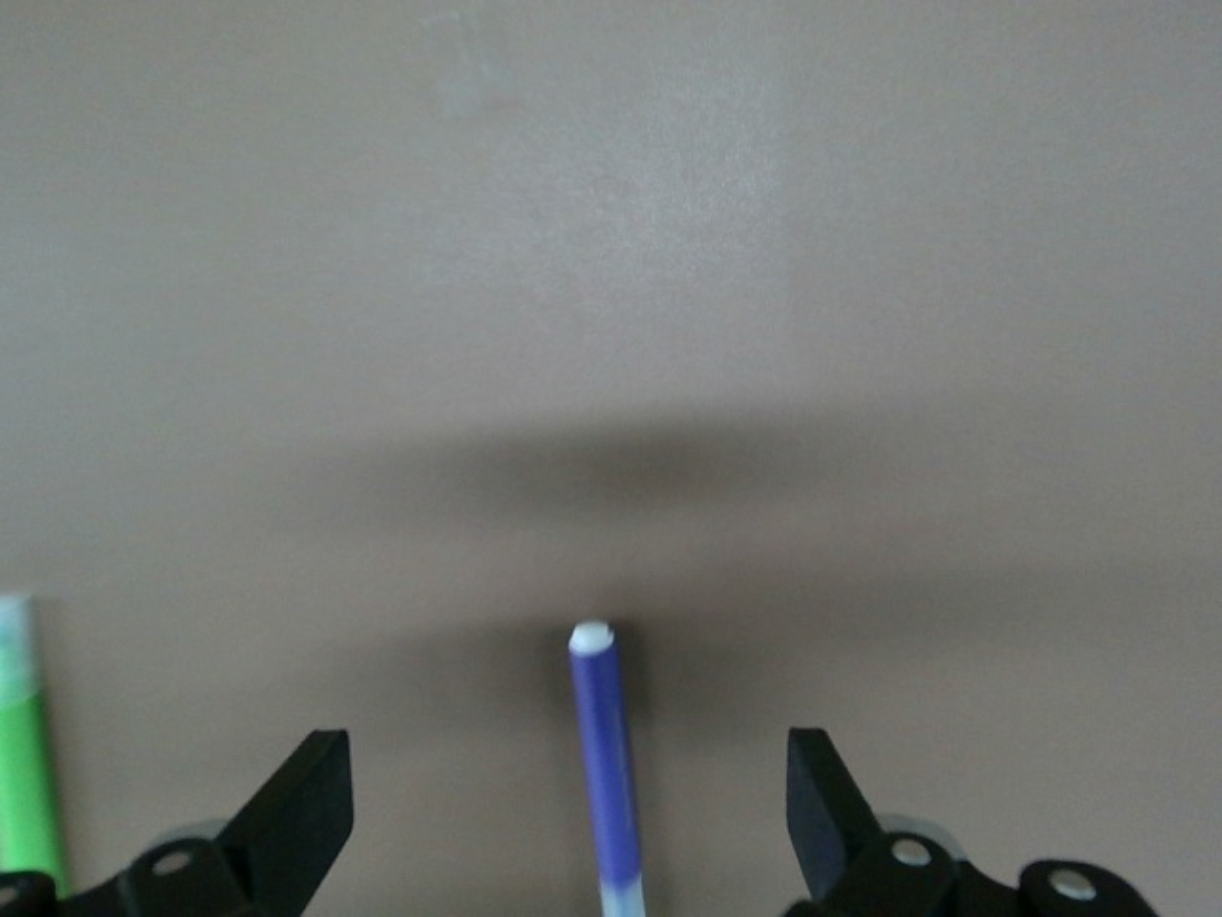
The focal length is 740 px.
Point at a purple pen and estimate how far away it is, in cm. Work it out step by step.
Pixel: (602, 767)
Edges: (586, 772), (631, 767)
Span in pixels = √((631 − 586)² + (772 − 767)²) = 45 px
Physical span ≈ 1.6 cm
Depth = focal length × physical span / span in pixels = 740 × 1.6 / 45 = 26.3 cm
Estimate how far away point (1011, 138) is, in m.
0.21
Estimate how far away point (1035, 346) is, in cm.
22.7
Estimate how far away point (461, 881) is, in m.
0.27
